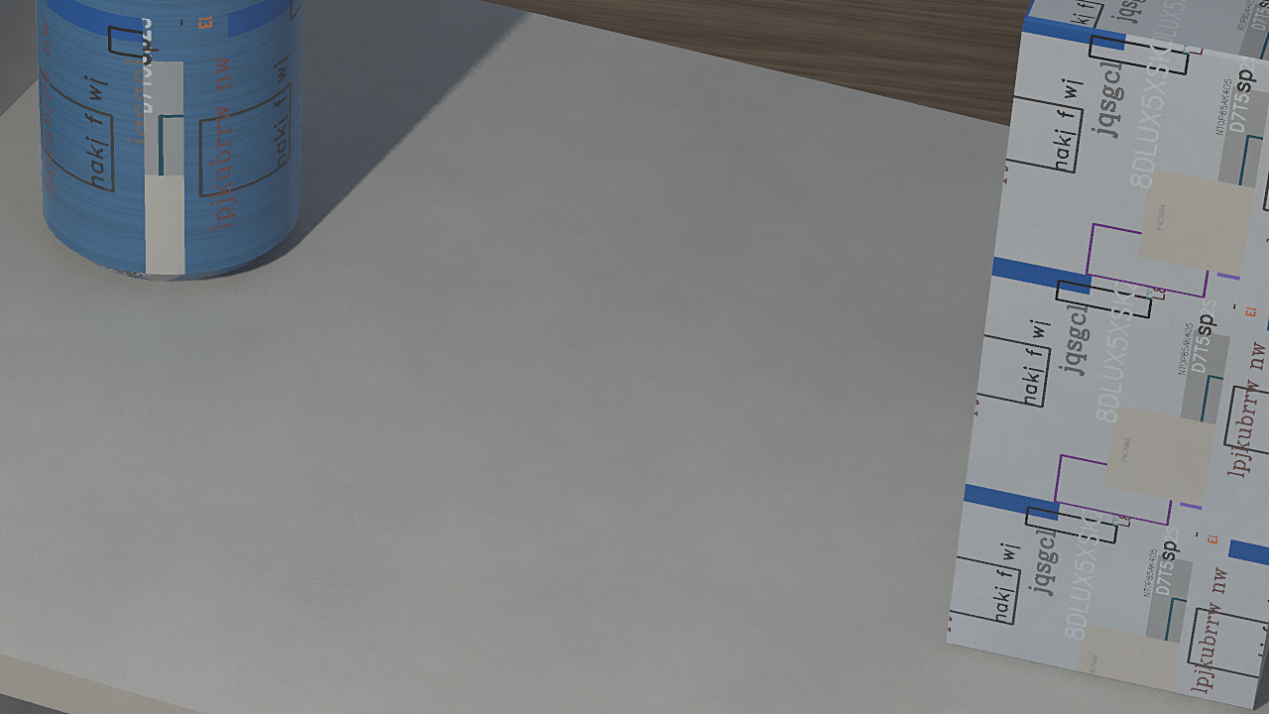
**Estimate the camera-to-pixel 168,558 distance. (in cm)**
95.3

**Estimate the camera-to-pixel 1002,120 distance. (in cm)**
315.9

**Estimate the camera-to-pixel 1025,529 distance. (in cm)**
91.9

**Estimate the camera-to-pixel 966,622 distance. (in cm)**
93.7

